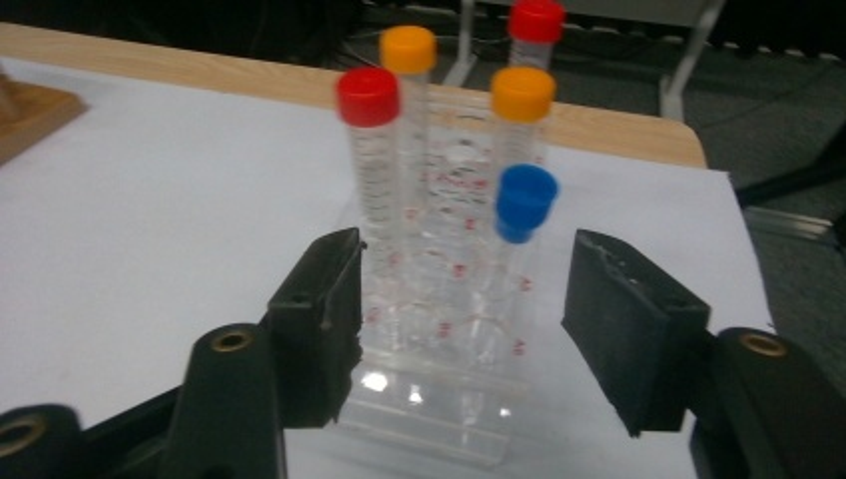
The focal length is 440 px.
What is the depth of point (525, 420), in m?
0.188
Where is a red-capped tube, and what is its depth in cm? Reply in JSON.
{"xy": [368, 140], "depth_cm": 14.2}
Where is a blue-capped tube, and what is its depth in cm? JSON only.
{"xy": [523, 224], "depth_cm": 12.1}
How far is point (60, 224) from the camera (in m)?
0.270
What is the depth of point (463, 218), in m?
0.178
